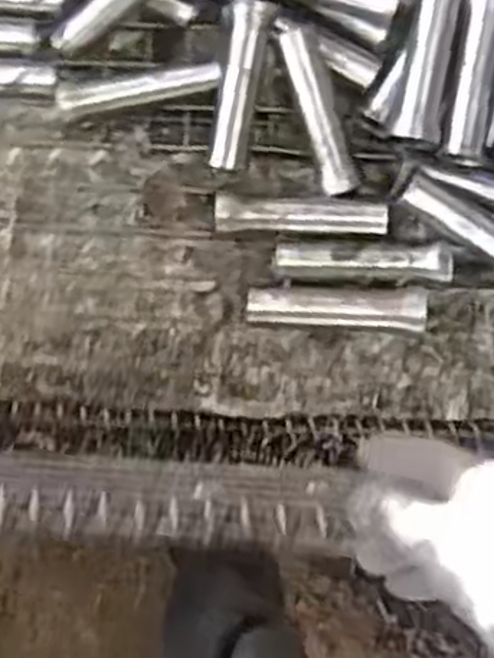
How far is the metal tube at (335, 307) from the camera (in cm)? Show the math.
Endpoints: (245, 307), (428, 311)
True size ≈ 19.7 cm
Size in pixels = √((428 − 245)² + (311 − 307)²) = 183 px
Focal length ≈ 980 px
Distance from the camera = focal length × true size ÷ size in pixels = 980 × 19.7 ÷ 183 = 105.5 cm
